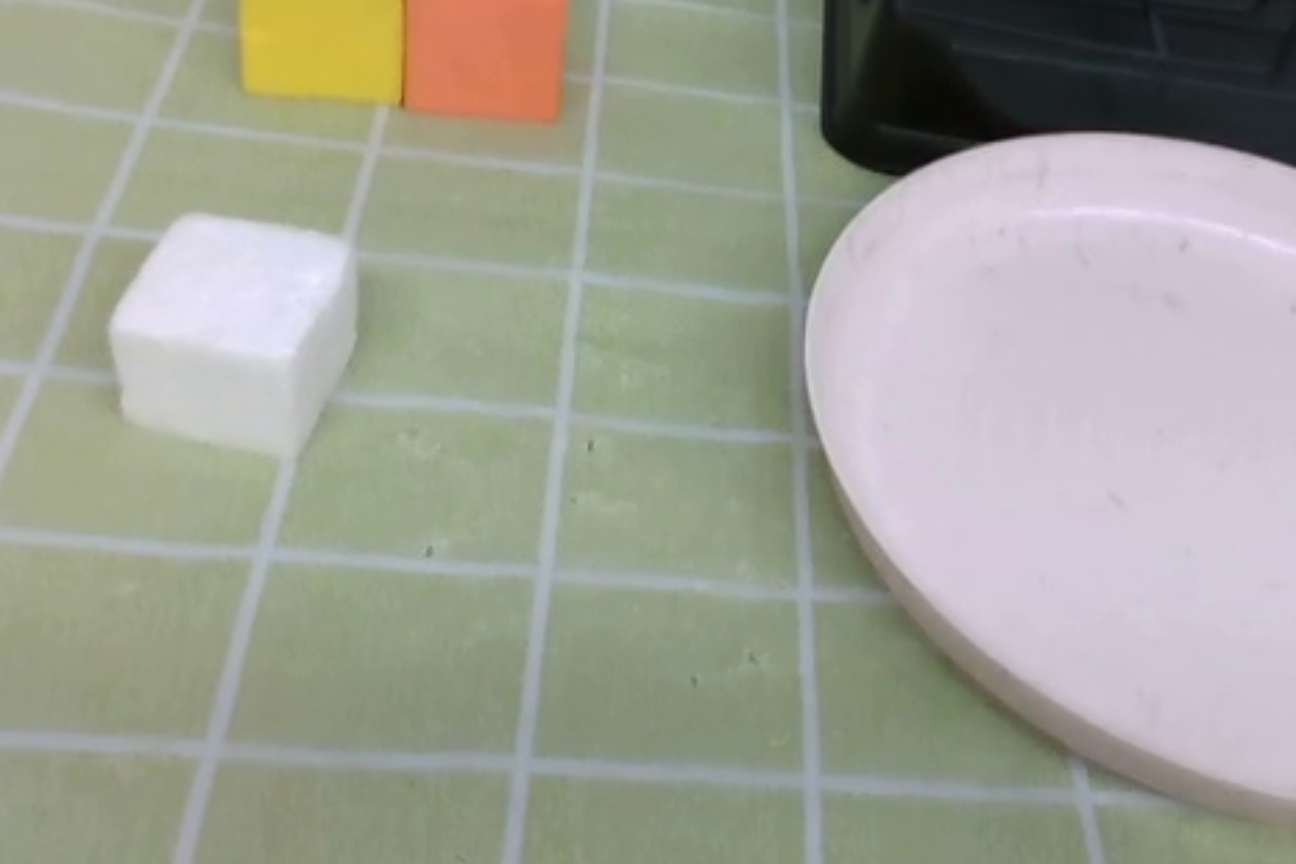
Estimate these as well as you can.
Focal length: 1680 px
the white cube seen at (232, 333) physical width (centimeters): 4
